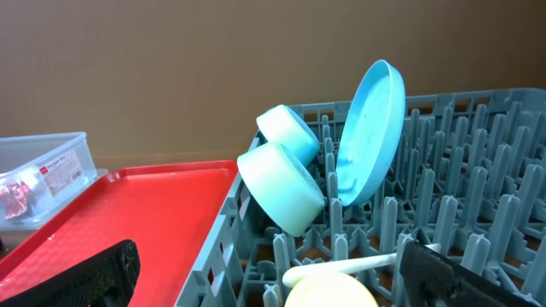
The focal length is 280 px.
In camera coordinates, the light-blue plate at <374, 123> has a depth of 375 mm.
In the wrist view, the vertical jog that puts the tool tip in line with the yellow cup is 75 mm down.
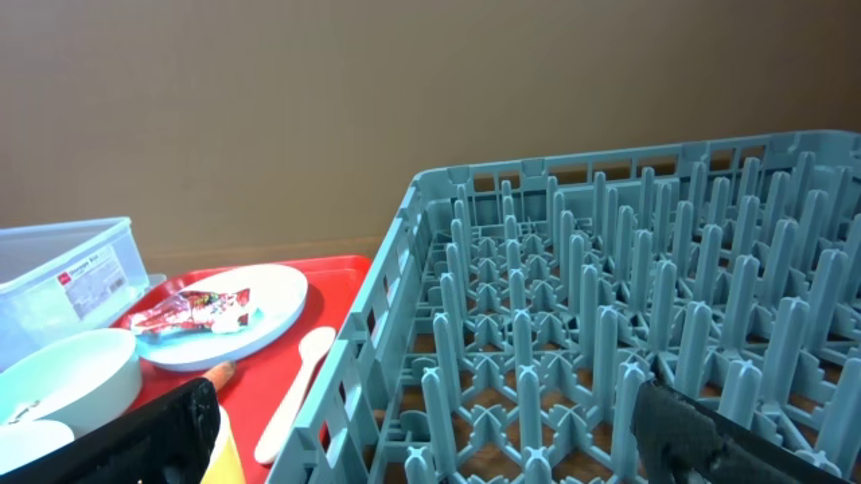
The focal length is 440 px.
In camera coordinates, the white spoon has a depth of 420 mm.
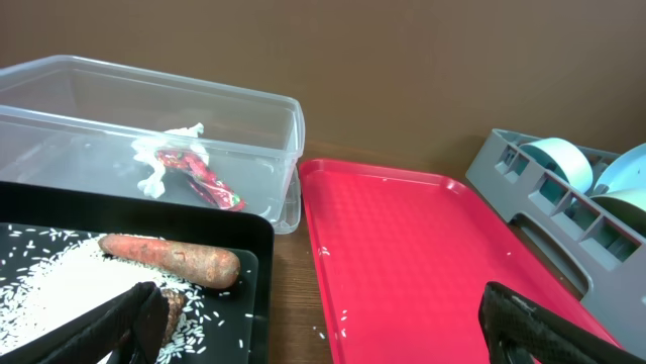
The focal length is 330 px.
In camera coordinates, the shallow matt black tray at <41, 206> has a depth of 298 mm.
